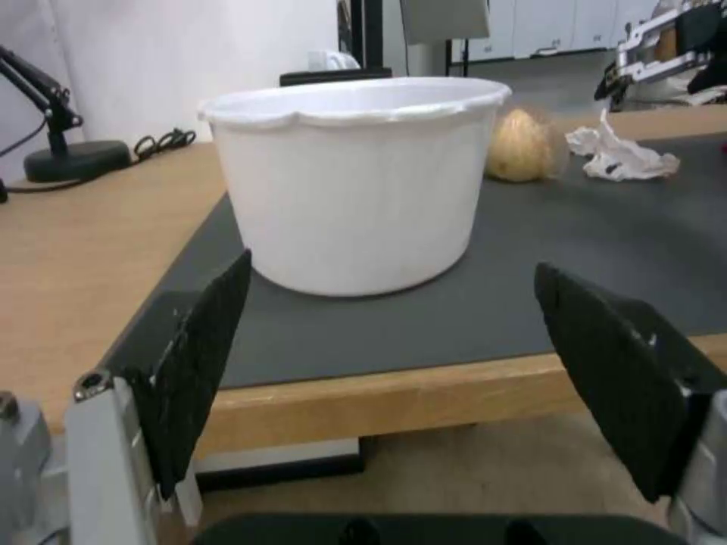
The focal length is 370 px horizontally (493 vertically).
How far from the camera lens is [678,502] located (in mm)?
77

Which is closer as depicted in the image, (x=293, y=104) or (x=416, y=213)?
(x=416, y=213)

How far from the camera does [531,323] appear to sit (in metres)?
0.214

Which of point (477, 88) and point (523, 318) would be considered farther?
point (477, 88)

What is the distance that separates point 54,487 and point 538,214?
0.353 meters

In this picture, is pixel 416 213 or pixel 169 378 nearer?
pixel 169 378

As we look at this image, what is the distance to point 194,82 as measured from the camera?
73.1 cm

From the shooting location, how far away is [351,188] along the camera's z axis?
0.667 feet

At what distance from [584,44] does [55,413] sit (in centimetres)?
347.5

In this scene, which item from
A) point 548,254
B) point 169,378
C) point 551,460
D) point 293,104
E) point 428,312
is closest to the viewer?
point 169,378

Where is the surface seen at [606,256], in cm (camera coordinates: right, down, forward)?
(17.9, -0.9, 26.8)

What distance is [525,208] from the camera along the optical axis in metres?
0.349

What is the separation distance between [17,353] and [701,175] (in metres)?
0.618

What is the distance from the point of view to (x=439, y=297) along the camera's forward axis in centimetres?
24.0

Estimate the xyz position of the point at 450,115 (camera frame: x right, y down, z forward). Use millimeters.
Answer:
(46, -63, 196)

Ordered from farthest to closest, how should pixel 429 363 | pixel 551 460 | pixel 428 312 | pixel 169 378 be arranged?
pixel 551 460 → pixel 428 312 → pixel 429 363 → pixel 169 378

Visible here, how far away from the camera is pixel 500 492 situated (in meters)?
1.030

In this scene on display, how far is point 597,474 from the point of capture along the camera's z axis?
107.1cm

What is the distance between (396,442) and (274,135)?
1.084 metres

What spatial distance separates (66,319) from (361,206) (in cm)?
20.7

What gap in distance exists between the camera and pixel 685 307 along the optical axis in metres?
0.214

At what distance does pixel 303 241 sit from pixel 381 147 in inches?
2.54

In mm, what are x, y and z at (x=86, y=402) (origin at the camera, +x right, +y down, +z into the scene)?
(-53, 19, 70)
